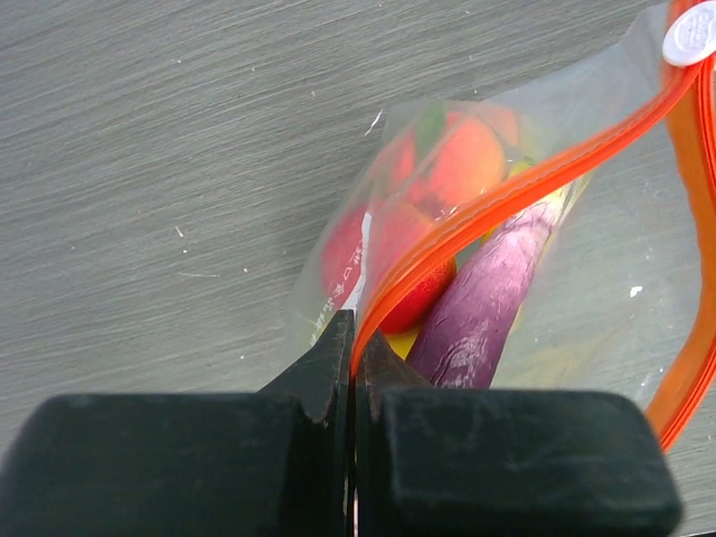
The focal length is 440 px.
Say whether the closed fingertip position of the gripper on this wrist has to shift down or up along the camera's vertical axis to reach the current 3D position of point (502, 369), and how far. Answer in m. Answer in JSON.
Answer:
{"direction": "down", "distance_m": 0.061}

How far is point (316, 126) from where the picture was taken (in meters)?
0.356

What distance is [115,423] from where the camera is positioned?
3.3 cm

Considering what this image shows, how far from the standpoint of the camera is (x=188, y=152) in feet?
1.209

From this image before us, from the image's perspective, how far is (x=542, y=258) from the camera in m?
0.338

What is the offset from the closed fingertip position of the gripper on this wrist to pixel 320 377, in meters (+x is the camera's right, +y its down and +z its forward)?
(-0.005, 0.005, -0.060)

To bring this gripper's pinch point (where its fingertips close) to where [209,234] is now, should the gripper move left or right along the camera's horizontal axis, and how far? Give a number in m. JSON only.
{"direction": "left", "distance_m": 0.122}

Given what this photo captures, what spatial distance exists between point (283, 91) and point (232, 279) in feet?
0.527

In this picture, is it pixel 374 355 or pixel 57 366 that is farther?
pixel 57 366

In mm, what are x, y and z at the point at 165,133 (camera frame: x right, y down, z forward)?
(-164, -116, 370)

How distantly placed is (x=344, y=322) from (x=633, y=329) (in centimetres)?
29.5

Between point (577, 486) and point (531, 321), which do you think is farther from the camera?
point (531, 321)

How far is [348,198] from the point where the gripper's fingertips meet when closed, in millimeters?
218

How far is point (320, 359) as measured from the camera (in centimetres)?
10.1

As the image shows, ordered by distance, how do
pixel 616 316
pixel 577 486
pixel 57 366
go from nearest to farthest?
1. pixel 577 486
2. pixel 616 316
3. pixel 57 366

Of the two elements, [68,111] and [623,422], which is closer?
[623,422]

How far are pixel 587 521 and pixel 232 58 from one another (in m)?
0.404

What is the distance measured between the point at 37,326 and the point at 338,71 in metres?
0.344

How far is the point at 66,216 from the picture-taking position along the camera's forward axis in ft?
1.252

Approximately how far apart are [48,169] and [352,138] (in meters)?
0.271

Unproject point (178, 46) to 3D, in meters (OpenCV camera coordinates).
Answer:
(-0.152, -0.190, 0.368)

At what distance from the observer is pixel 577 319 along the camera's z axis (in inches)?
13.25

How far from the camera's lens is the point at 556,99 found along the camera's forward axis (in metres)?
0.350

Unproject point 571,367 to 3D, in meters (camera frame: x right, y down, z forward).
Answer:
(0.165, 0.075, 0.338)

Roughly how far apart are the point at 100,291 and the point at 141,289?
0.128ft

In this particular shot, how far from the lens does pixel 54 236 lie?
1.257 feet

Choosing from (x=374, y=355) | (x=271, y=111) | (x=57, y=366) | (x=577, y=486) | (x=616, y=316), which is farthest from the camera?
(x=57, y=366)
